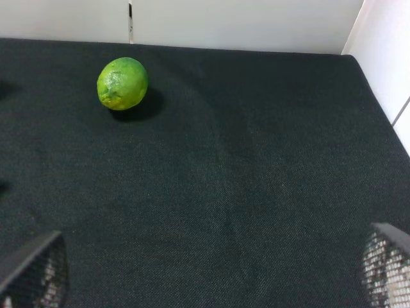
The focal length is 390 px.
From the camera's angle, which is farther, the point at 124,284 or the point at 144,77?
the point at 144,77

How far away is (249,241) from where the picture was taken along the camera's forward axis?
433mm

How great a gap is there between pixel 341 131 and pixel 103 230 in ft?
1.223

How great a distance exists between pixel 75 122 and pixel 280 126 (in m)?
0.288

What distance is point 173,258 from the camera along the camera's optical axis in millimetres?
407

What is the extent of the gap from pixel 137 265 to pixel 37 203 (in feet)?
0.433

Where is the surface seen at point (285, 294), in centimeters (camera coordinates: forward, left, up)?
(39.7, -8.1, -14.1)

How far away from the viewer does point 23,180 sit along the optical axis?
44.9 centimetres

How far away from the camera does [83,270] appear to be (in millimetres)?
386

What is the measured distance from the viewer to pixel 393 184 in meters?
0.524

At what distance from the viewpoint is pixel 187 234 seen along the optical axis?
1.406 feet

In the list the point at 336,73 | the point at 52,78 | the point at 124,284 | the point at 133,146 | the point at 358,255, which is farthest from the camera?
the point at 336,73

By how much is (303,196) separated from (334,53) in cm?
43.3

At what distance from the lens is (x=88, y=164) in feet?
1.565

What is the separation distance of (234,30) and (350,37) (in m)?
0.234

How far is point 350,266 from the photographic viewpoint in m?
0.430

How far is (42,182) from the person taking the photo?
451mm

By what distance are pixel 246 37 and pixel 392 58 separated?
260 mm

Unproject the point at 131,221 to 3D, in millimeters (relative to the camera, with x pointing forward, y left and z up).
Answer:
(430, 83, -74)

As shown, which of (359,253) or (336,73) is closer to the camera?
(359,253)

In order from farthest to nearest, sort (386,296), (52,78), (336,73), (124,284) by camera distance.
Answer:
(336,73), (52,78), (124,284), (386,296)

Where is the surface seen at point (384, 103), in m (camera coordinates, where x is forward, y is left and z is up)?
(0.651, -0.295, 0.085)

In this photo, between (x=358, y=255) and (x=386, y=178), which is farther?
(x=386, y=178)
